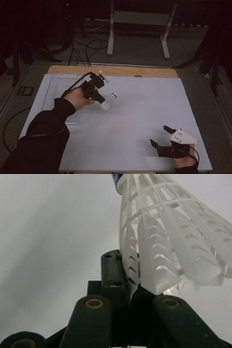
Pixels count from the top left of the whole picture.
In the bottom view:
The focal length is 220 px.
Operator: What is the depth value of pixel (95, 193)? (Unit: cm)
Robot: 24.9 centimeters
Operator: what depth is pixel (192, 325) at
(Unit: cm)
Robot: 6.7 centimeters
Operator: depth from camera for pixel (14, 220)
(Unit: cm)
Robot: 22.9 centimeters
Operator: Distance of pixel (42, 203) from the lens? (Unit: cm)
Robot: 23.6 centimeters
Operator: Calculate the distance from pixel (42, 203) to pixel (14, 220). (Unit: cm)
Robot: 3.6 centimeters
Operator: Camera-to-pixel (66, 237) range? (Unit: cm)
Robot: 23.8 centimeters
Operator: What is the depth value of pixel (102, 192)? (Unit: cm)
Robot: 25.1 centimeters
